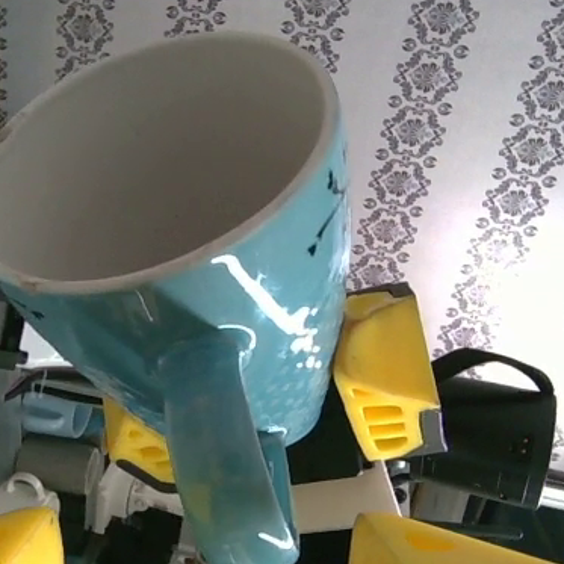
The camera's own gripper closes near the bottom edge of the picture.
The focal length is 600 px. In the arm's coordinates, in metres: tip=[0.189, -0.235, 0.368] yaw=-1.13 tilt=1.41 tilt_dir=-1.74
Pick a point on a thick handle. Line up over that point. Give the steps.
Thick handle: pixel (233, 489)
Spot straight below the gripper: (206, 538)
Gap right in the picture ≈ 0.008 m
Gap up in the picture ≈ 0.003 m
Picture right, in the arm's axes = (cos(yaw), sin(yaw)) = (cos(-1.13), sin(-1.13)) = (0.427, -0.904)
Picture up, in the arm's axes = (-sin(yaw), cos(yaw)) = (0.904, 0.427)
Move = gap right * picture right + gap up * picture up = 0.008 * (0.427, -0.904) + 0.003 * (0.904, 0.427) = (0.006, -0.006) m
New position = tip + move = (0.189, -0.235) + (0.006, -0.006) = (0.195, -0.241) m
Distance to move = sqrt(0.006^2 + (-0.006)^2) = 0.008 m
Already lined up (within 0.02 m)? 0.008 < 0.02, so yes
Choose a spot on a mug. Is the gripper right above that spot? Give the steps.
Mug: pixel (156, 213)
Spot straight below the gripper: (206, 538)
Gap right in the picture ≈ 0.081 m (measured in the arm's xy plane; from this camera angle, the point appears left of the landing spot)
Gap up in the picture ≈ -0.023 m (measured in the arm's xy plane; from this camera angle, the point appears above the landing spot)
Picture right, in the arm's axes = (cos(yaw), sin(yaw)) = (cos(-1.13), sin(-1.13)) = (0.427, -0.904)
Picture up, in the arm's axes = (-sin(yaw), cos(yaw)) = (0.904, 0.427)
Move = gap right * picture right + gap up * picture up = 0.081 * (0.427, -0.904) + (-0.023) * (0.904, 0.427) = (0.014, -0.083) m
New position = tip + move = (0.189, -0.235) + (0.014, -0.083) = (0.203, -0.318) m
Distance to move = sqrt(0.014^2 + (-0.083)^2) = 0.084 m
Lined up (within 0.02 m)? 0.084 >= 0.02, so no
